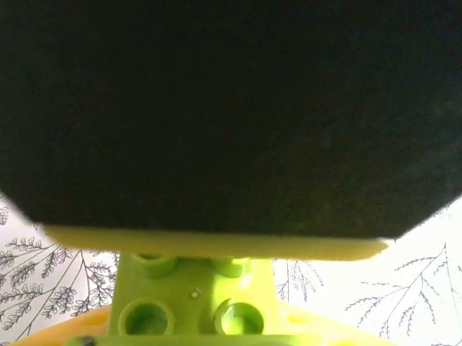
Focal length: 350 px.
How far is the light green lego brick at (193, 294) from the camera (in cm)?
6.7
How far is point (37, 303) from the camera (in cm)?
18.2
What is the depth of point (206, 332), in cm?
6.4
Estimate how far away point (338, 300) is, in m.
0.18
